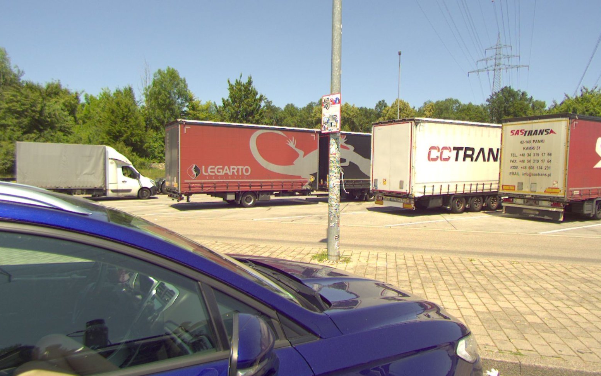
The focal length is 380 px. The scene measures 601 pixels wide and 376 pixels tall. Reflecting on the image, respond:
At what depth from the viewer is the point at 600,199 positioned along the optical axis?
661 inches

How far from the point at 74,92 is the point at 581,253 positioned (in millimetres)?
49106

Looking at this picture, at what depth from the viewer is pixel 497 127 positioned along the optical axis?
16.5 metres

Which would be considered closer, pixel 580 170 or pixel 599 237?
pixel 599 237

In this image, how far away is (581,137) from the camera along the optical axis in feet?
49.3

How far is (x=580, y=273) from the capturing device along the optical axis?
6.03m

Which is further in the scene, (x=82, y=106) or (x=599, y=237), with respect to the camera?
(x=82, y=106)

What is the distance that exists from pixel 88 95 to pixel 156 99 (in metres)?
9.20

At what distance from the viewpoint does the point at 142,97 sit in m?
47.2

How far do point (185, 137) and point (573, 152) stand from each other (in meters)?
15.9

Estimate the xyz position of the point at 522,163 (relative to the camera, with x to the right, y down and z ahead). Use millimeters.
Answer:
(8947, -962, 15843)

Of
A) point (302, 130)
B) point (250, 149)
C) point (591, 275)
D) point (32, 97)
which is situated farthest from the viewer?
point (32, 97)

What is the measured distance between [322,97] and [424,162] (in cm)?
1105

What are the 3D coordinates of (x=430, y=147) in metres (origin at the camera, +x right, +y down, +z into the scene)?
(5.54, -1.69, 16.60)

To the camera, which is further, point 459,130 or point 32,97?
point 32,97

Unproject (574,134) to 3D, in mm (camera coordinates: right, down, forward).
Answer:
(10370, -1946, 14934)

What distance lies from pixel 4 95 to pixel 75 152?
2124cm

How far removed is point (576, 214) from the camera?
17.0 m

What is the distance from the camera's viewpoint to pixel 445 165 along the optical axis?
17.2 meters

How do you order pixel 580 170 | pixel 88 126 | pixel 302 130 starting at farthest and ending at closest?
pixel 88 126
pixel 302 130
pixel 580 170

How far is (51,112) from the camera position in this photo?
3640 cm

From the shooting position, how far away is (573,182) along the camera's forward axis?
49.9 feet

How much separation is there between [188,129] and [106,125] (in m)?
23.1
